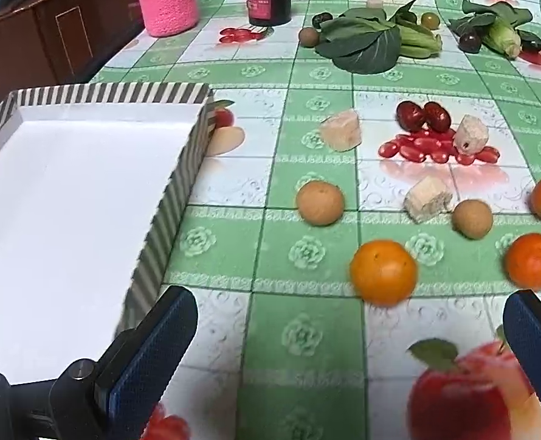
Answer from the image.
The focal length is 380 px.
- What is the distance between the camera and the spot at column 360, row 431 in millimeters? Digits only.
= 143
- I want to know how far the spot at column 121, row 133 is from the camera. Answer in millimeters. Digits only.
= 292
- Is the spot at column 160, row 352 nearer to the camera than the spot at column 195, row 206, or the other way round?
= spot at column 160, row 352
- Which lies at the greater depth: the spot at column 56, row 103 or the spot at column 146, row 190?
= spot at column 56, row 103
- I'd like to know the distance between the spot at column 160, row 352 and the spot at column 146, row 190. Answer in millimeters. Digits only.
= 175
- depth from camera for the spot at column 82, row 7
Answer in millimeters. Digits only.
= 1117
